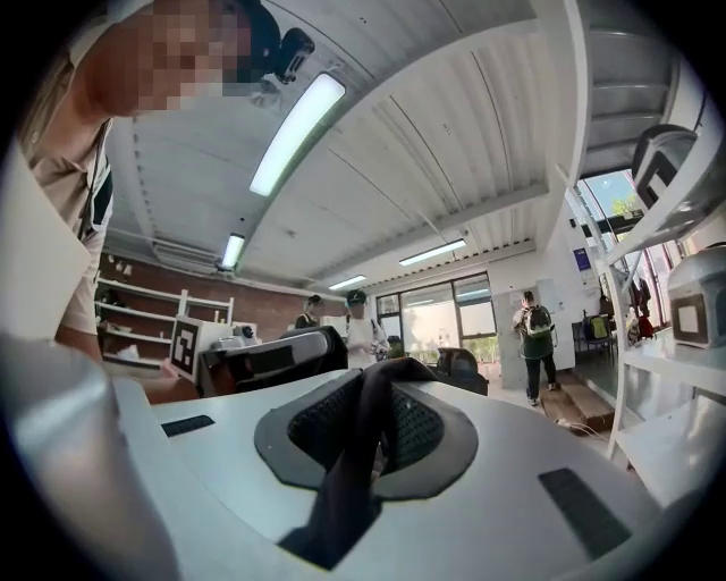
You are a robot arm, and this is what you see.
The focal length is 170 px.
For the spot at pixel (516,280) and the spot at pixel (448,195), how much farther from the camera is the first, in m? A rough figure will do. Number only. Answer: 1.0
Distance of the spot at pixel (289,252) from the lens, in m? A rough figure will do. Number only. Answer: 3.4
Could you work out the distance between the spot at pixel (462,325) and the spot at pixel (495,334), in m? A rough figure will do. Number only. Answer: 0.8
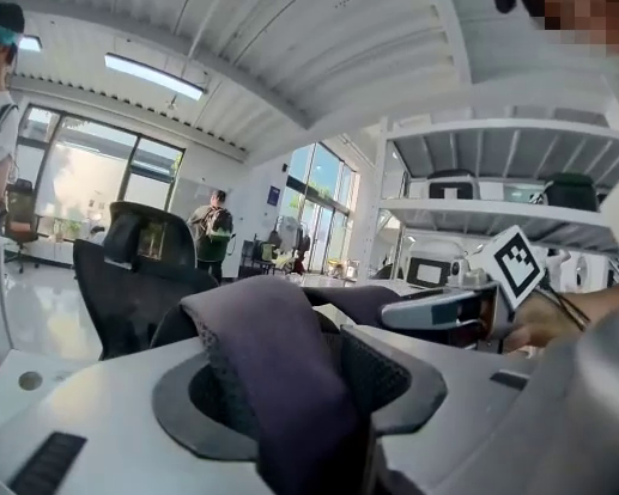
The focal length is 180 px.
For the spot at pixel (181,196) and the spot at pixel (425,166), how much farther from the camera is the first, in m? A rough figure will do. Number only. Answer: 1.4
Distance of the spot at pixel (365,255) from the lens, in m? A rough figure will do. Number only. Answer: 0.9
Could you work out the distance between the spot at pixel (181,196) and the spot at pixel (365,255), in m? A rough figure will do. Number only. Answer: 3.1
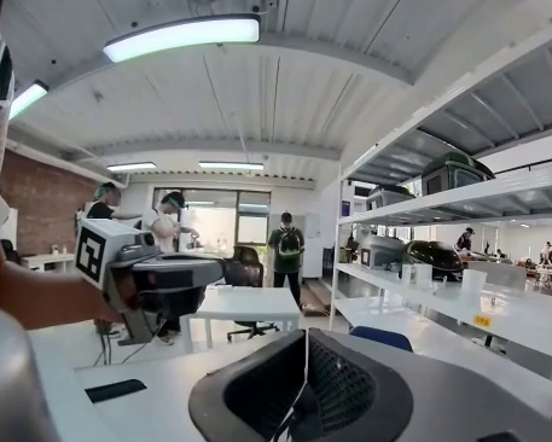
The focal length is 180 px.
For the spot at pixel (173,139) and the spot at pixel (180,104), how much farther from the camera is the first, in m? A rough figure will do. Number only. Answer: 0.9
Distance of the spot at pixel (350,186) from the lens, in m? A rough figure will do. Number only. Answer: 5.3
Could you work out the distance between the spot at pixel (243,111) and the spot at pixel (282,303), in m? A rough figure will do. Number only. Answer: 2.5
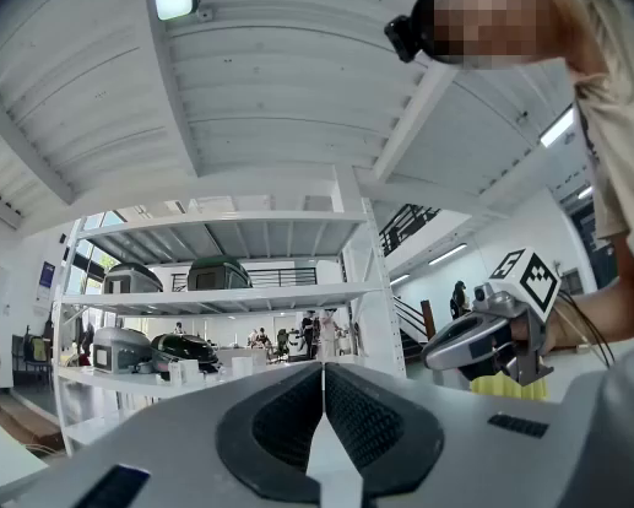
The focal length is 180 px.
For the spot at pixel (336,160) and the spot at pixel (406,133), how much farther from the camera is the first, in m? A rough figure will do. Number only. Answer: 0.5
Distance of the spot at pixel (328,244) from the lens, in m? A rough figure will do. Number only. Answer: 1.5
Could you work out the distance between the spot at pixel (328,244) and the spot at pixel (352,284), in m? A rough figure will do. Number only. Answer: 0.6
